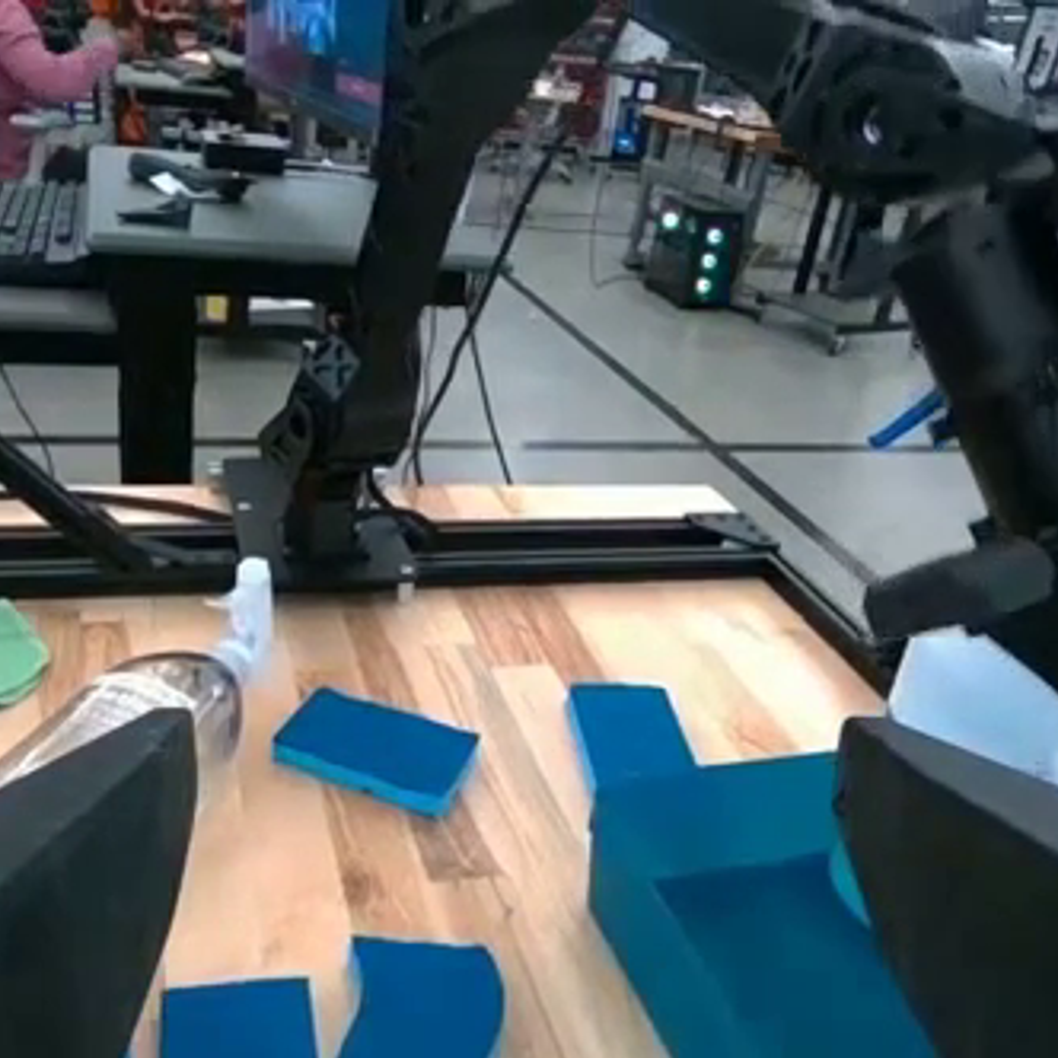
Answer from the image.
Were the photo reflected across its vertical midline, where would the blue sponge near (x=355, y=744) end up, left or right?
Right.
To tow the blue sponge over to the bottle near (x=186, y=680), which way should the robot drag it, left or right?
Left.
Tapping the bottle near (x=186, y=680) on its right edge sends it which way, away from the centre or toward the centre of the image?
Away from the centre.
